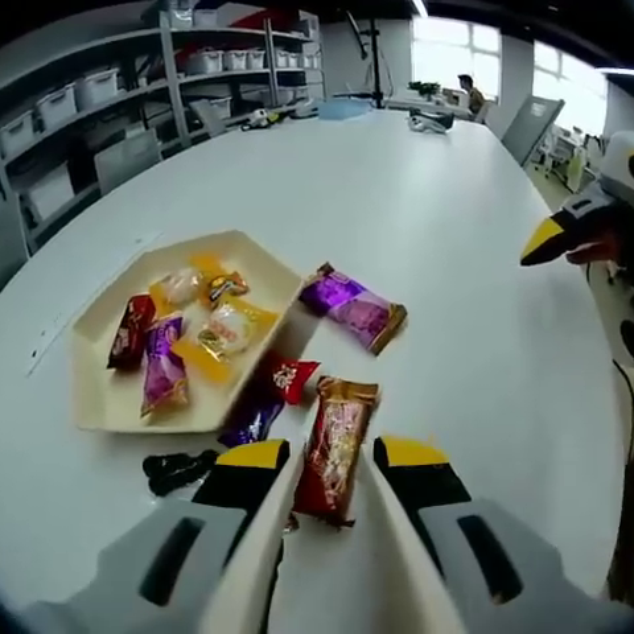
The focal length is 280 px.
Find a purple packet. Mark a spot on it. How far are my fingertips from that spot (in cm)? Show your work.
Where the fingertips would meet: at (322, 424), depth ~ 12.4 cm
Purple packet: at (332, 293), depth ~ 20.5 cm
Ahead = object depth - fingertip depth = 20.5 - 12.4 = 8.1 cm
Right of the fingertips ~ 0.5 cm
Down from the fingertips ~ -6.7 cm
Distance = sqrt(ahead**2 + right**2 + down**2) = sqrt(8.1**2 + 0.5**2 + (-6.7)**2) = 10.5 cm
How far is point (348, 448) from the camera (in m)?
0.131
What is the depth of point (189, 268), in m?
0.229
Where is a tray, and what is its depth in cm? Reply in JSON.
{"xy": [106, 395], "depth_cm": 16.3}
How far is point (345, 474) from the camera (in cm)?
12.1
